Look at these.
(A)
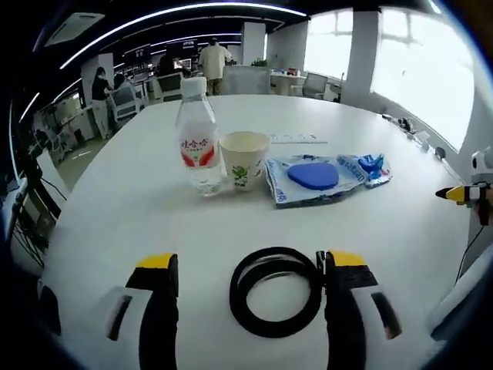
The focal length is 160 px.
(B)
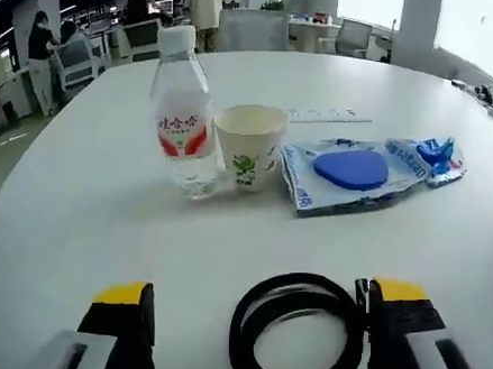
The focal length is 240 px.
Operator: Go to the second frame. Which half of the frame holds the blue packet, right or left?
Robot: right
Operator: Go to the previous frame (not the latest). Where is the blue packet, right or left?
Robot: right
